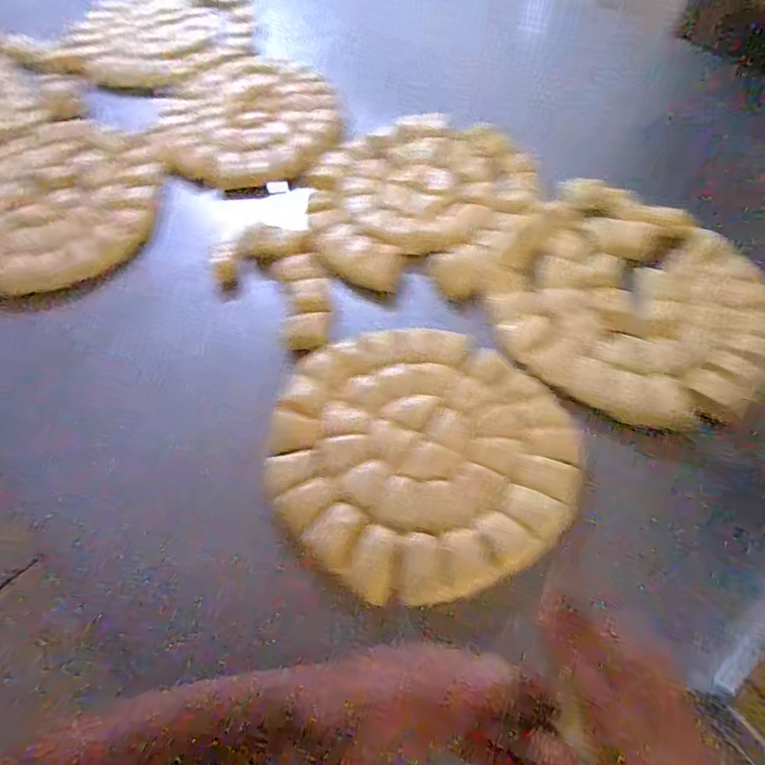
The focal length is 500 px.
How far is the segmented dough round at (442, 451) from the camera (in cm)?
46.8
